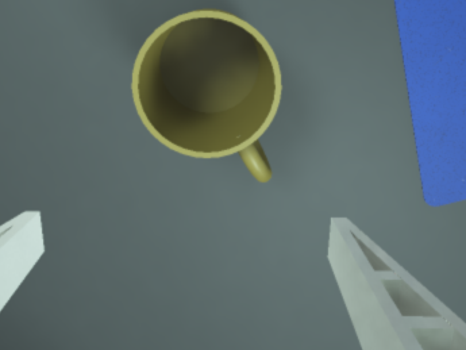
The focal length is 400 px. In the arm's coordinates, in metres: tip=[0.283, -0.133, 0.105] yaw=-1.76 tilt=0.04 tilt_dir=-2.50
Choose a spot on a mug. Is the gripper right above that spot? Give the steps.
Mug: pixel (208, 87)
Where the gripper would land: (205, 83)
Offset right in the image: about 0.003 m
Offset up in the image: about -0.003 m
Image right, in the arm's axes = (cos(yaw), sin(yaw)) = (cos(-1.76), sin(-1.76)) = (-0.188, -0.982)
Image up, in the arm's axes = (-sin(yaw), cos(yaw)) = (0.982, -0.188)
Move = offset right * image right + offset up * image up = 0.003 * (-0.188, -0.982) + (-0.003) * (0.982, -0.188) = (-0.004, -0.002) m
New position = tip + move = (0.283, -0.133) + (-0.004, -0.002) = (0.279, -0.135) m
Distance to move = sqrt((-0.004)^2 + (-0.002)^2) = 0.004 m
Lined up (within 0.02 m)? 0.004 < 0.02, so yes
